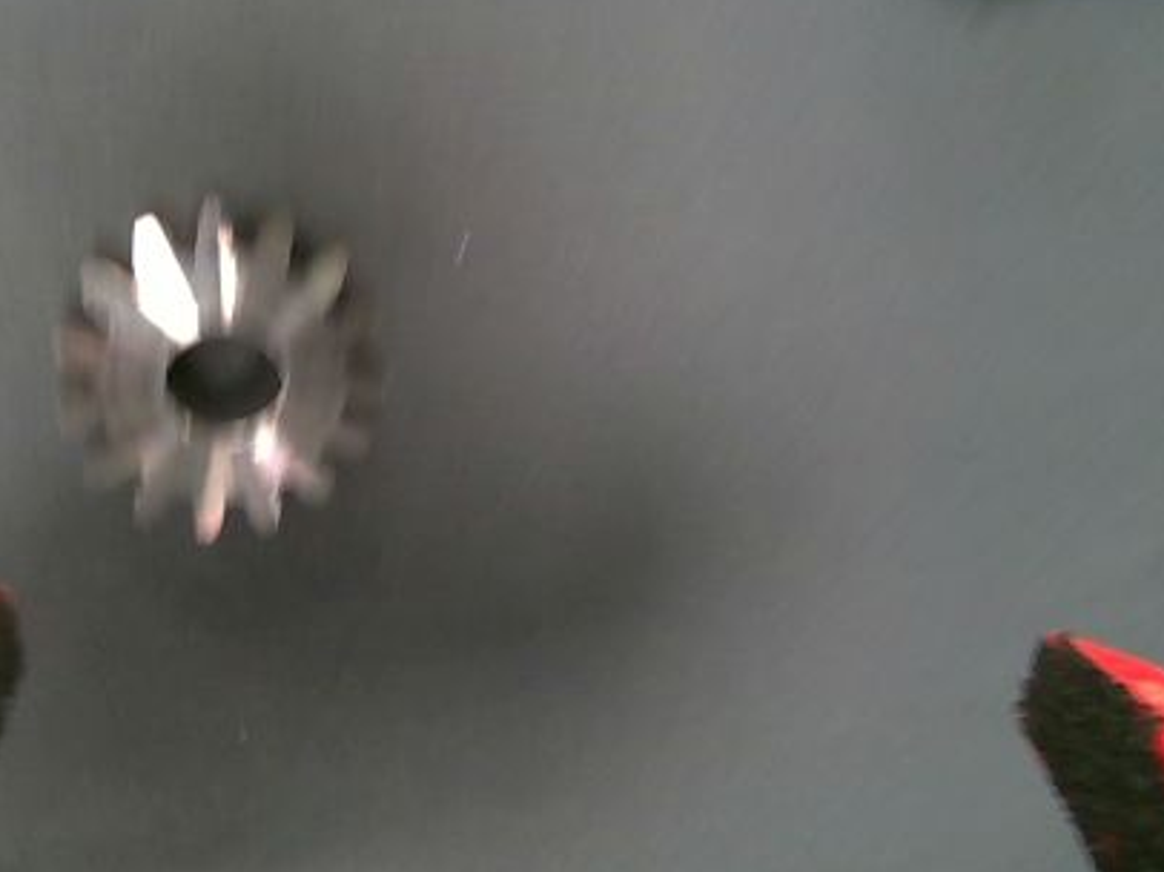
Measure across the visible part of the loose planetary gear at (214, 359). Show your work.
True span ≈ 3.8 cm
Edge pixels: (197, 229), (234, 505)
Apparent span = sqrt((234 - 197)^2 + (505 - 229)^2) = 278 px
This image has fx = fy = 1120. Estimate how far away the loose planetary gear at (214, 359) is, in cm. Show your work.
Depth = focal length * true span / apparent span = 1120 * 3.8 / 278 = 15.3 cm
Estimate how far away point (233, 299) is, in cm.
14.3
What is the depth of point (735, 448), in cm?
19.3
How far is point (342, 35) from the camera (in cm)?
15.8
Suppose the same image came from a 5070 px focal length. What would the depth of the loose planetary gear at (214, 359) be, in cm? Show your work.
Depth = focal length * true span / apparent span = 5070 * 3.8 / 278 = 69.3 cm
